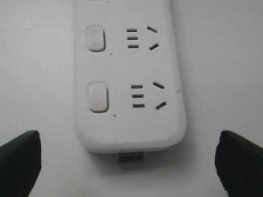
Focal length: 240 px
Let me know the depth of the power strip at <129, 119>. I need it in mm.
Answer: 144
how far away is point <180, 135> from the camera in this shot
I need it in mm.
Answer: 143
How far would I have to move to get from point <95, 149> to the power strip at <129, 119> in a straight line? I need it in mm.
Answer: 27
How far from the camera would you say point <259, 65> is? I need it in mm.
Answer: 190
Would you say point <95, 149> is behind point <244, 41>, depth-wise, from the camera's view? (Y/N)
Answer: N
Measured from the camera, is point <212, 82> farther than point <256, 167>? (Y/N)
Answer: Y
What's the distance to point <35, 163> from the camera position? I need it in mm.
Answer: 113
